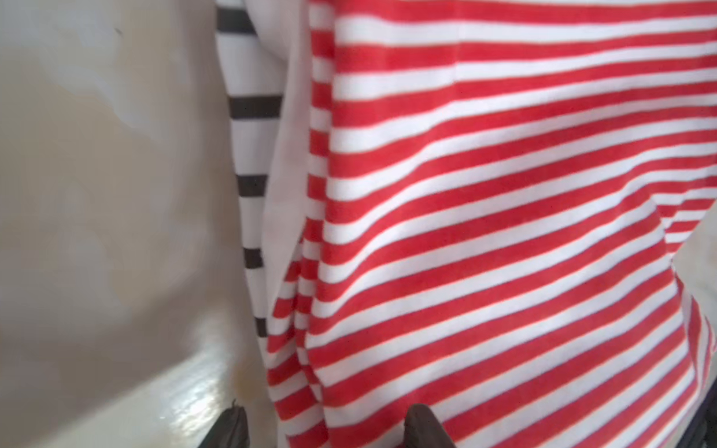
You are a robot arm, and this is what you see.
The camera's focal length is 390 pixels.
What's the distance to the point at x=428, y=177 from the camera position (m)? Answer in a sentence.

From the viewpoint of this photo, the point at x=428, y=177 is 0.11 m away.

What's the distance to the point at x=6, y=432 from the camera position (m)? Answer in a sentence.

From the viewpoint of this photo, the point at x=6, y=432 is 0.08 m away.

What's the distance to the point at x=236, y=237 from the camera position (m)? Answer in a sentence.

From the viewpoint of this photo, the point at x=236, y=237 is 0.11 m away.

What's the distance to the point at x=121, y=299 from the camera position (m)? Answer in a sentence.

From the viewpoint of this photo, the point at x=121, y=299 is 0.10 m away.

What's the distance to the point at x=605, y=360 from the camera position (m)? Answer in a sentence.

From the viewpoint of this photo, the point at x=605, y=360 is 0.14 m away.

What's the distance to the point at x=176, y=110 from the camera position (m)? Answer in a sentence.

From the viewpoint of this photo, the point at x=176, y=110 is 0.10 m away.

